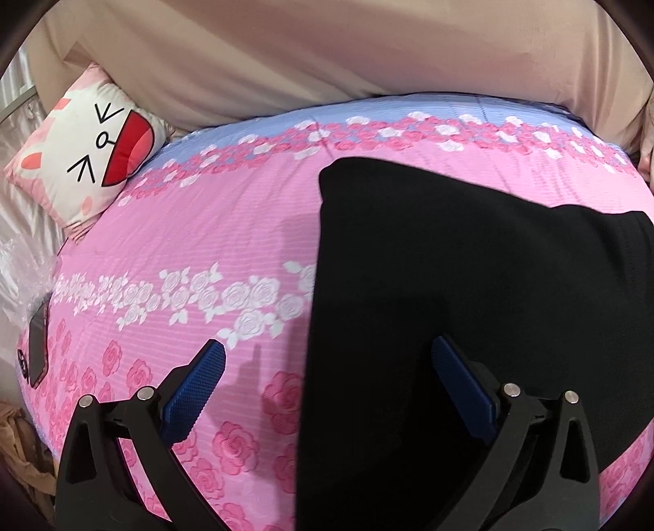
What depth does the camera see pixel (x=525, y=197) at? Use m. 0.197 m
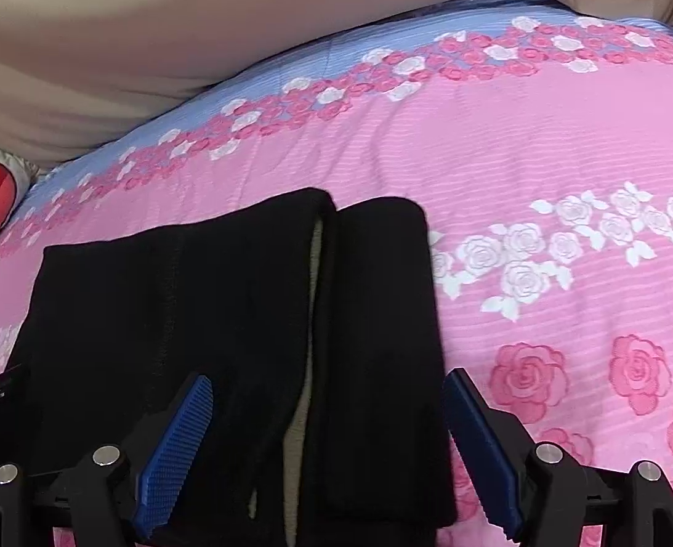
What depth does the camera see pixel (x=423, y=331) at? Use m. 0.161 m
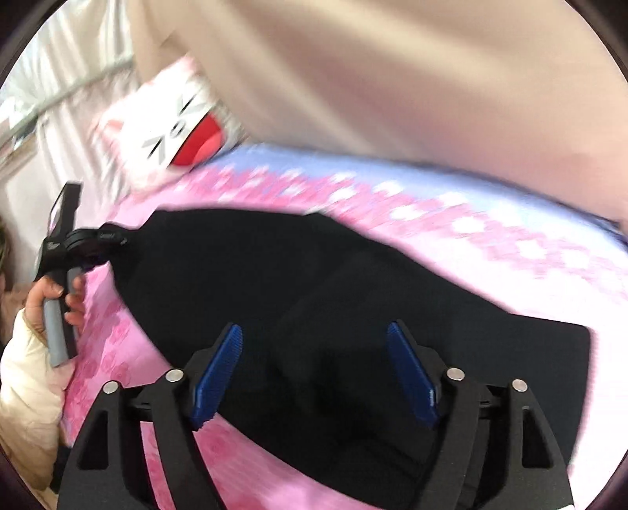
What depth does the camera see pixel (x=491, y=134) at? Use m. 0.230 m
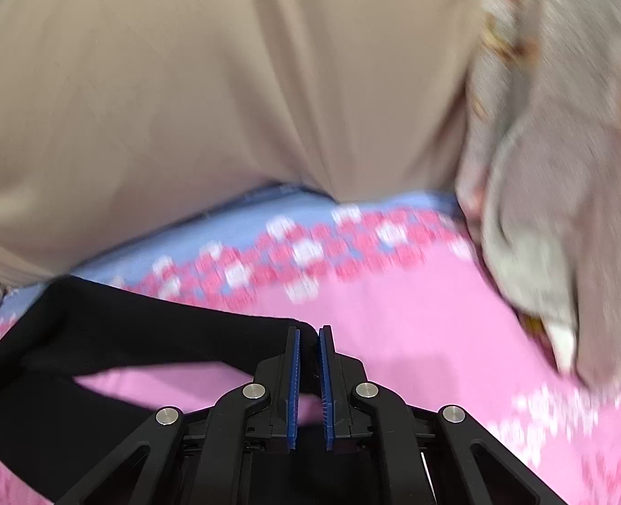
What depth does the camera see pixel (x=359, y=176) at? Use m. 0.343 m
